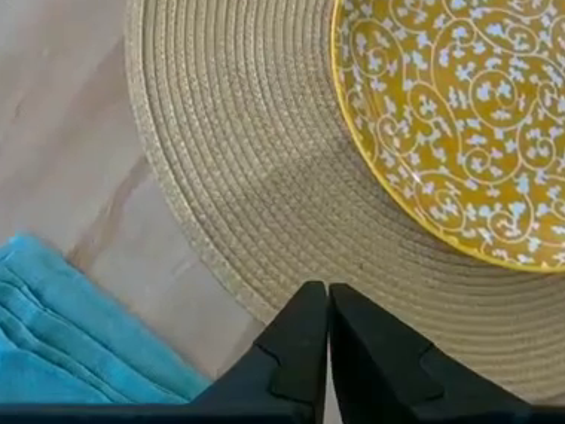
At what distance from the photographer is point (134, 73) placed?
23.7 cm

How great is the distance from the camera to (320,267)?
23.4cm

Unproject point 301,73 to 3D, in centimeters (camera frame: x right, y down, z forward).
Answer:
(1.0, -7.2, 25.3)

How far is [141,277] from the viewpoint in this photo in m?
0.218

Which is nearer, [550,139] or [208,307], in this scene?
[208,307]

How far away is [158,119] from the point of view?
0.234 metres

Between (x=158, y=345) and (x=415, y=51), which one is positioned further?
(x=415, y=51)

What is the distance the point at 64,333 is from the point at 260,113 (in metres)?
0.136

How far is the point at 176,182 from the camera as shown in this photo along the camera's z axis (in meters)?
0.229

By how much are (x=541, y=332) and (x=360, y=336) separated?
0.216m

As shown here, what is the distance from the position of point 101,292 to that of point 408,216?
5.99 inches

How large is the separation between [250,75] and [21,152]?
0.115 meters

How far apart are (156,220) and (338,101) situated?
0.364 feet

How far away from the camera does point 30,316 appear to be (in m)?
0.195

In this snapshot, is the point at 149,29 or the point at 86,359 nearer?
the point at 86,359

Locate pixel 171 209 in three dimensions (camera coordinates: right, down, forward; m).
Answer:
(-0.052, -0.001, 0.227)

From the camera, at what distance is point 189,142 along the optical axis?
234mm

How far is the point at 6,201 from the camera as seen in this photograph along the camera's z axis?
0.703 feet

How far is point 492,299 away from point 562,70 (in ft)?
0.460

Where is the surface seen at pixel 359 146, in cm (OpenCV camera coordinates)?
(3.7, -3.1, 23.3)

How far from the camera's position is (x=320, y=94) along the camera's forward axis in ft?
0.828
